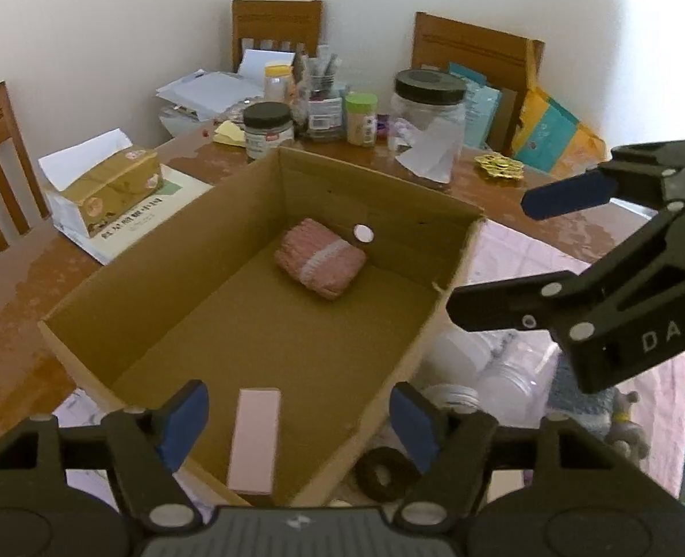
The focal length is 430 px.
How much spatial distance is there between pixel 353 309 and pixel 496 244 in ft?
0.66

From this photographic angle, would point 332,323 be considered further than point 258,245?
No

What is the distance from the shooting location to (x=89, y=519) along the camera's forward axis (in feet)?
0.16

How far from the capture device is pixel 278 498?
27.1 cm

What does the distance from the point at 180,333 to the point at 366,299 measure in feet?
0.59

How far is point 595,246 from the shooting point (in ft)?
1.61

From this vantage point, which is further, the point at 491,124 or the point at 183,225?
the point at 491,124

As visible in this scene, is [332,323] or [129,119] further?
[129,119]

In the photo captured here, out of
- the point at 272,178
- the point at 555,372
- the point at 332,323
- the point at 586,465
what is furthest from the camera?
the point at 272,178

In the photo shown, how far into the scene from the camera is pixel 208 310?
395 mm

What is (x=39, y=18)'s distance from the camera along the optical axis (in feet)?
2.59

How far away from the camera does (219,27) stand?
1.37 meters

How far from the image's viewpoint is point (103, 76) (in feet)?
3.48

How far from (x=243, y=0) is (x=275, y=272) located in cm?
133.1

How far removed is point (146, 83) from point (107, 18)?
0.915ft

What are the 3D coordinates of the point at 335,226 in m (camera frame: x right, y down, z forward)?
(-0.007, -0.055, 0.449)

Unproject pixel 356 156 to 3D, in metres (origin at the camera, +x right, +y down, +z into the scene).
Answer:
(0.023, -0.184, 0.630)

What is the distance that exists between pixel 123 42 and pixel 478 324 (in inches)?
54.77

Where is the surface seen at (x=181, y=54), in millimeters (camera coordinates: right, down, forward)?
(-545, -792, 1281)

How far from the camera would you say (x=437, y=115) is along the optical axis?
0.49 meters

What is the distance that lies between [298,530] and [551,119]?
1.15 meters

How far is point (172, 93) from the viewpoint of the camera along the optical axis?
3.776 ft

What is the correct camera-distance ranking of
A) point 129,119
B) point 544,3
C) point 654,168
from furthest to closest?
1. point 129,119
2. point 544,3
3. point 654,168
